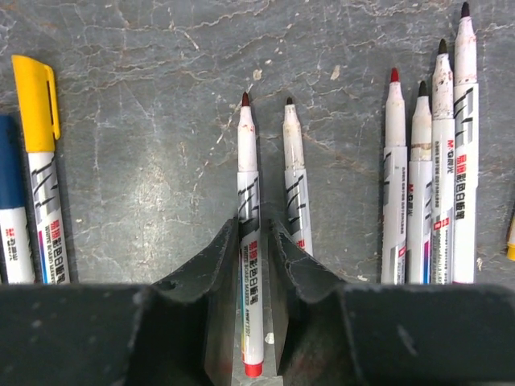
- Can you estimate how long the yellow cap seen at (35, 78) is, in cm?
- 4.0 centimetres.
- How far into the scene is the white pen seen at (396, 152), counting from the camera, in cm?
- 14.2 centimetres.
